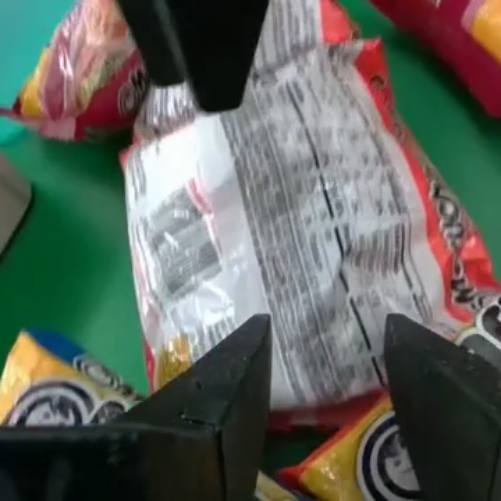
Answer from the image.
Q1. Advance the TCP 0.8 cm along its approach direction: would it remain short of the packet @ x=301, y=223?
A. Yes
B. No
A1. A

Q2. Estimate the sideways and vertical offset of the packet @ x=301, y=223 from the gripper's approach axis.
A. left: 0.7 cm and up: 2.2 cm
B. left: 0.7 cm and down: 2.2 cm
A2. A

